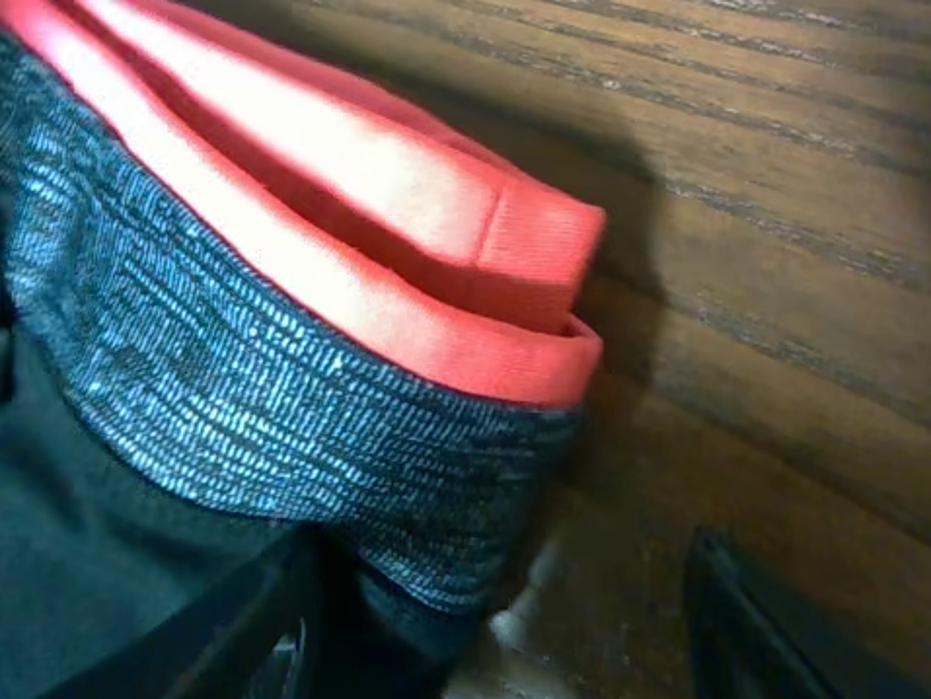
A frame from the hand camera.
(1) Q: lateral offset of the garment located at [234, 281] from the end effector's fingertips. I need it in cm.
Solution: left 4.0 cm
(2) Need the vertical delta between the gripper's pointing axis and the garment located at [234, 281] in gripper coordinates. I need it in cm.
Solution: up 4.2 cm
(3) What is the forward (approach-axis) distance from the jaw tips to the garment located at [234, 281]? I need it in cm.
Solution: about 1.6 cm
